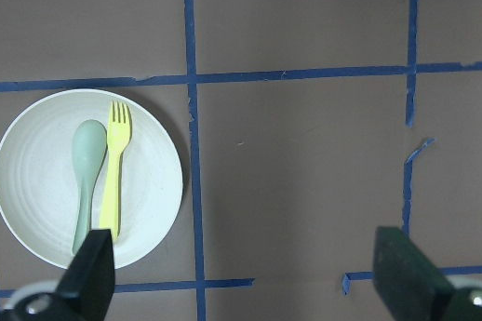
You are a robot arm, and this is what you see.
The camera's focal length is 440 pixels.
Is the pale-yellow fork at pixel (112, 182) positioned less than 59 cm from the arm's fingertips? yes
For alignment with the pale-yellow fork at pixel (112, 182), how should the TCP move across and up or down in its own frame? left by 12.6 cm, down by 7.7 cm
